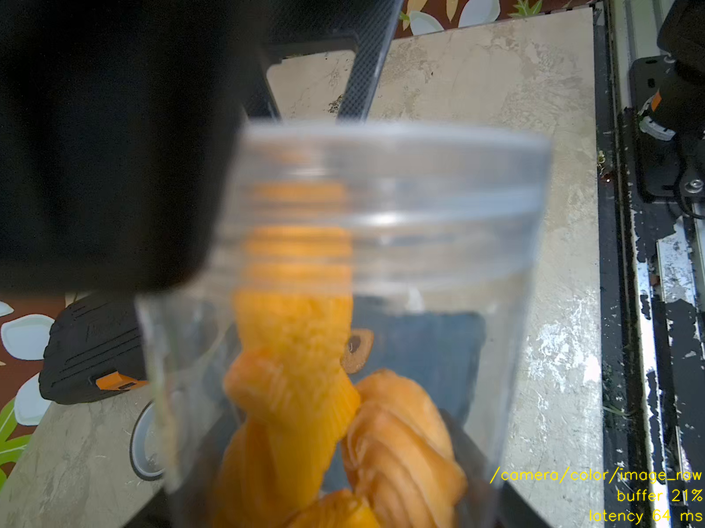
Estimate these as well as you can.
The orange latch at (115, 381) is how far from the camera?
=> Approximately 36.6 cm
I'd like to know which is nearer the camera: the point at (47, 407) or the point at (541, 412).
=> The point at (541, 412)
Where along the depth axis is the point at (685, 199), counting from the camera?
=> Approximately 31.6 cm
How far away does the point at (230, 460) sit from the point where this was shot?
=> Approximately 7.6 cm
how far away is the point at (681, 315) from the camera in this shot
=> Approximately 28.3 cm
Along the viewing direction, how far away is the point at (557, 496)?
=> Approximately 25.6 cm
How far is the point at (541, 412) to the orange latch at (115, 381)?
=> Approximately 48.5 cm
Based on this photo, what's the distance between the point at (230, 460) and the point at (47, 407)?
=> Approximately 62.8 cm
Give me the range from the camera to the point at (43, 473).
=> Approximately 40.0 cm
